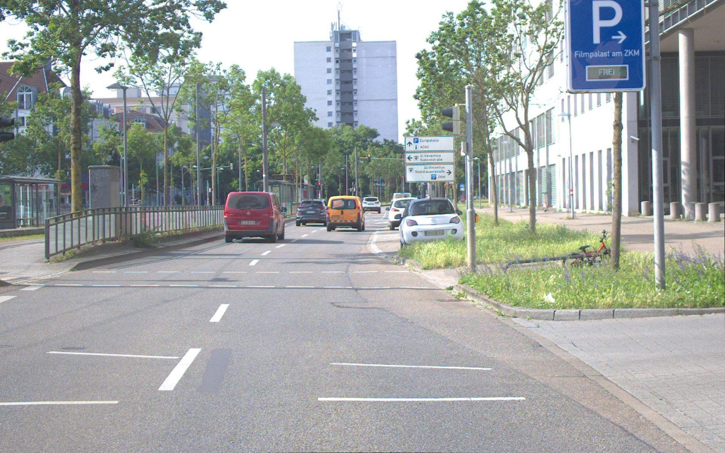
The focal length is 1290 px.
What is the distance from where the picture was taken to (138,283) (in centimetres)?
2374

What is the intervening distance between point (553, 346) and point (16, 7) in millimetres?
25145

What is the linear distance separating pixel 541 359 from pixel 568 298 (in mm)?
4588

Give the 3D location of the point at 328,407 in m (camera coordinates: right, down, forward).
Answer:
(-0.23, 1.36, 9.56)

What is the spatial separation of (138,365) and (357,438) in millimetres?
4161

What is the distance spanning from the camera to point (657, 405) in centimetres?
993

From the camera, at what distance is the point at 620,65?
1702 cm

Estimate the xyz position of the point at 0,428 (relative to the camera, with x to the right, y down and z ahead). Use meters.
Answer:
(-2.44, 1.39, 8.78)

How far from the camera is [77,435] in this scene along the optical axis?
8391 millimetres

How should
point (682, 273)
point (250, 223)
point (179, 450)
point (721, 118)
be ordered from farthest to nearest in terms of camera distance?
point (721, 118) → point (250, 223) → point (682, 273) → point (179, 450)

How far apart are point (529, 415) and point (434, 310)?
30.2 feet

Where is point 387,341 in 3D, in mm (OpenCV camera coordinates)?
(307, 1327, 14516)

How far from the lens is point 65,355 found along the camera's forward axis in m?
12.8

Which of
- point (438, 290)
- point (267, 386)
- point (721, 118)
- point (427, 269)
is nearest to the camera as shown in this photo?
point (267, 386)

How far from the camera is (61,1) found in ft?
121

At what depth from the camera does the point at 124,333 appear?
49.5 feet

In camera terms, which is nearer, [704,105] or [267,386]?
[267,386]

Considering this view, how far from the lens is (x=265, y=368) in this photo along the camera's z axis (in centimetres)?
1195

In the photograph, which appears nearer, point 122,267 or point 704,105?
point 122,267

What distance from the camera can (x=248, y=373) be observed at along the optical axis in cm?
1162

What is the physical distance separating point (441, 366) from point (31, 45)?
21.6 m

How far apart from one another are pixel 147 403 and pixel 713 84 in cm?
5001

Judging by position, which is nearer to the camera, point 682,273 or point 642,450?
point 642,450
